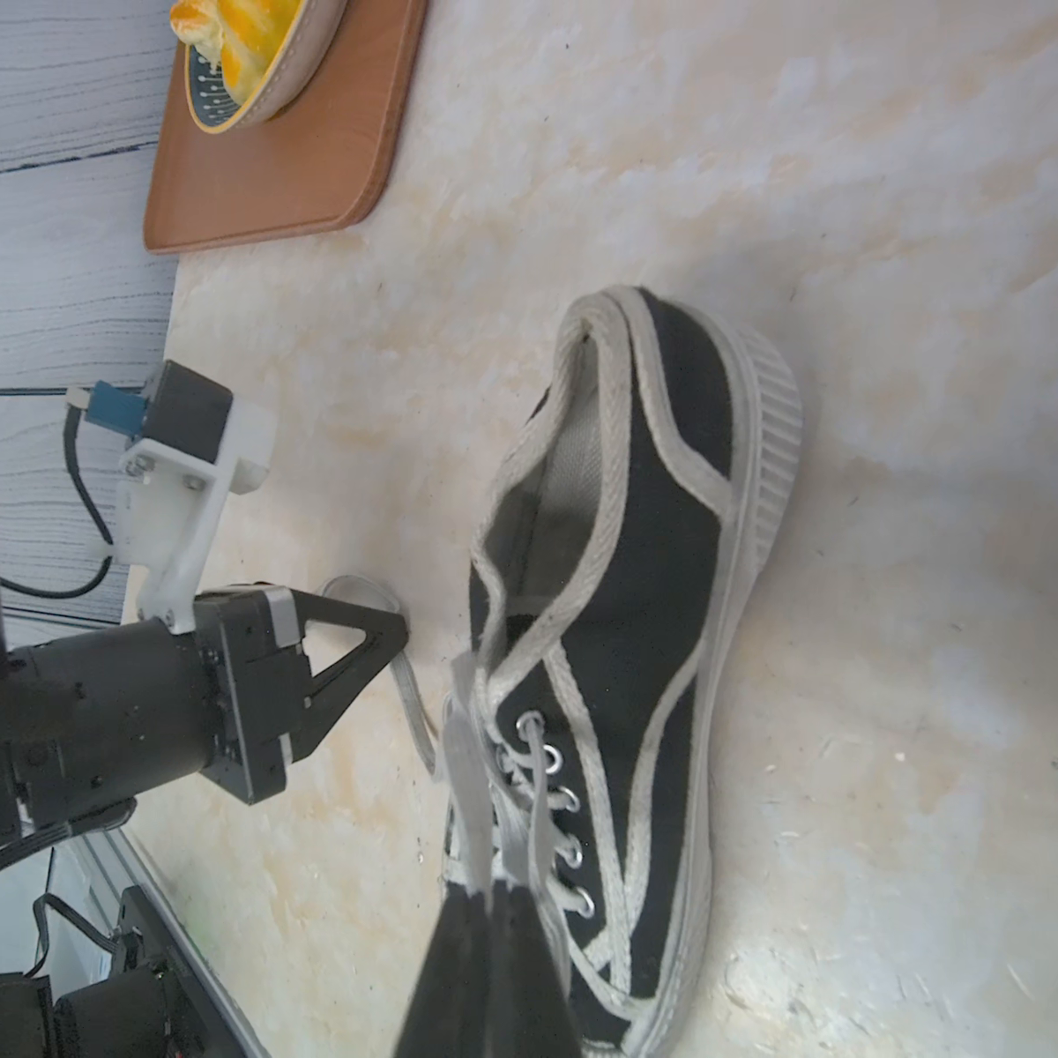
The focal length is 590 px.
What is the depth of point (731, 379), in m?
0.15
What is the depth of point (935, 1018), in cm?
15.0
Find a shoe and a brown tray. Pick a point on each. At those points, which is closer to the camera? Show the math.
Shoe: at (643, 487), depth ≈ 14.1 cm
Brown tray: at (284, 178), depth ≈ 38.9 cm
Depths: 14.1 < 38.9
Closer: shoe
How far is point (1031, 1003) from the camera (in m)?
0.14
